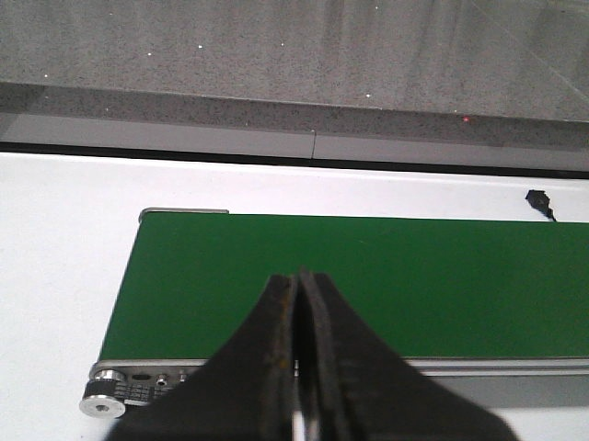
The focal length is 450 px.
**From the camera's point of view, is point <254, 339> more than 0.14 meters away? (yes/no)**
No

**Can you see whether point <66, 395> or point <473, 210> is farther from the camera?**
point <473, 210>

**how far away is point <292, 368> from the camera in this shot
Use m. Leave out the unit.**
0.089

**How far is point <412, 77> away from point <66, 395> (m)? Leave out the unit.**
0.548

